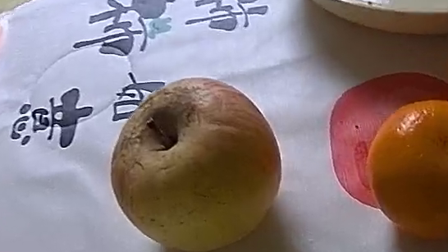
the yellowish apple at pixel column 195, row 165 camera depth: 23.2 centimetres
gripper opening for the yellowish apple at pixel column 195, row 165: 7.1 centimetres
